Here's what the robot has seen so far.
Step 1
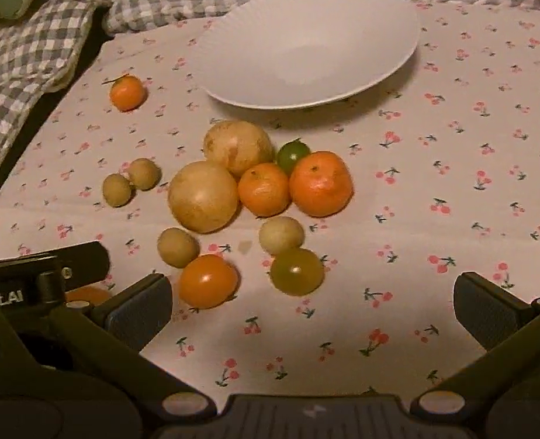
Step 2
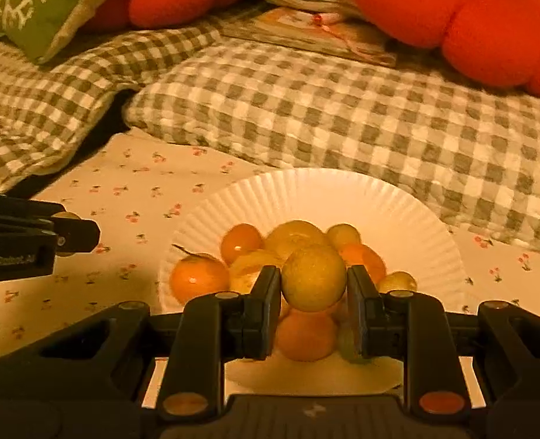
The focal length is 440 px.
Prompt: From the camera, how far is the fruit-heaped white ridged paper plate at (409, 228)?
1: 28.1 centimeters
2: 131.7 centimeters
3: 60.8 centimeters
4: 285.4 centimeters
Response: 1

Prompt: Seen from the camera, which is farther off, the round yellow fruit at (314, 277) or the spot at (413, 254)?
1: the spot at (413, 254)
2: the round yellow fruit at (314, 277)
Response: 1

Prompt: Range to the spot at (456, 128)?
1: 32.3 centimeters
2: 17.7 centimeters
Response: 1

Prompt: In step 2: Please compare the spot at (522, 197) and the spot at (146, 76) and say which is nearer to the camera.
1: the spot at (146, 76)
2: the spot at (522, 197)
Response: 2

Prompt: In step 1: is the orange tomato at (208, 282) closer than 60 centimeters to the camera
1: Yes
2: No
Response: 1

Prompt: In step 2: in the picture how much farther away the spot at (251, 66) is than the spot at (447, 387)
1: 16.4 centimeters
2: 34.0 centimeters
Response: 2

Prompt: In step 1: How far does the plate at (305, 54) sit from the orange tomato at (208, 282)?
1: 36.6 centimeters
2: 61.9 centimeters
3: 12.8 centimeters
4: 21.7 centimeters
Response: 4

